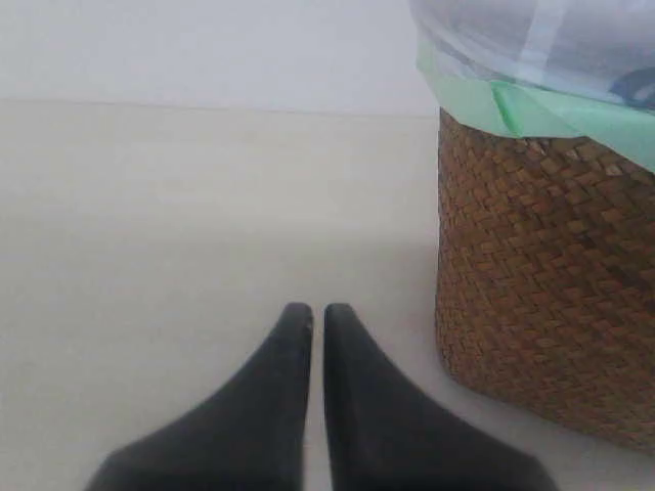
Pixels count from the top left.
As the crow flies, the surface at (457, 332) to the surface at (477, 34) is 17.4 centimetres.
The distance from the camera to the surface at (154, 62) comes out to 62.6 centimetres.
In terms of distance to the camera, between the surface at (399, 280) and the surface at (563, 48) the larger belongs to the surface at (399, 280).
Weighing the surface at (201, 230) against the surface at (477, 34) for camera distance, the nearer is the surface at (477, 34).
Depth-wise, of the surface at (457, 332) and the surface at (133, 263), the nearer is the surface at (457, 332).
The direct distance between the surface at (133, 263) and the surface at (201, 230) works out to 6.4 centimetres.
